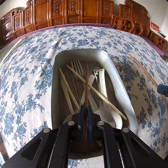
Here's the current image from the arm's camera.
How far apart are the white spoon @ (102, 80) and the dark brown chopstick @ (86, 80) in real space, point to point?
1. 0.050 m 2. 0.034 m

2. 0.034 m

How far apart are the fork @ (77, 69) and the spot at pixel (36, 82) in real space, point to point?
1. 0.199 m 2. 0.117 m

2. 0.117 m

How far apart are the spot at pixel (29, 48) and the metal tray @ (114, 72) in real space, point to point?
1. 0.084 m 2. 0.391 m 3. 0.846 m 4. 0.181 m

2. 0.391 m

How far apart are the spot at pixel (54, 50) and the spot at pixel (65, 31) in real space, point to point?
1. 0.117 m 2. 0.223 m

2. 0.223 m

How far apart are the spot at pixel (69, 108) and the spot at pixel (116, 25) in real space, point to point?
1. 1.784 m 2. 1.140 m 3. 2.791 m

2. 1.140 m

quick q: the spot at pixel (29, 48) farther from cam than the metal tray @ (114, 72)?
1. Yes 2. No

1. Yes

